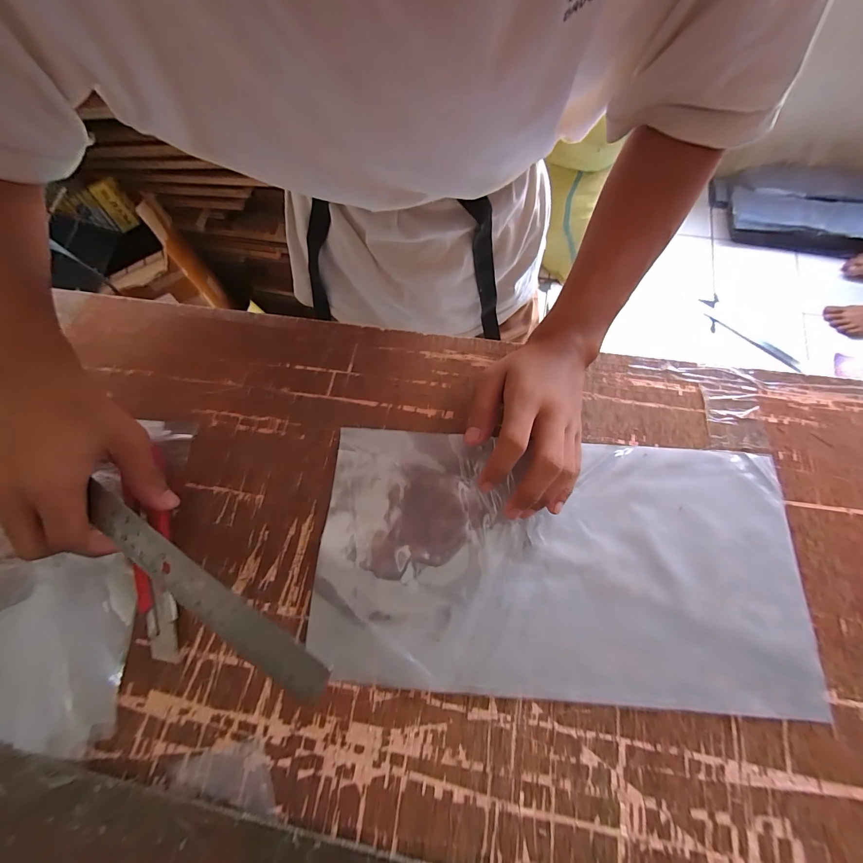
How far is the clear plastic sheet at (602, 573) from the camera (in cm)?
29.8
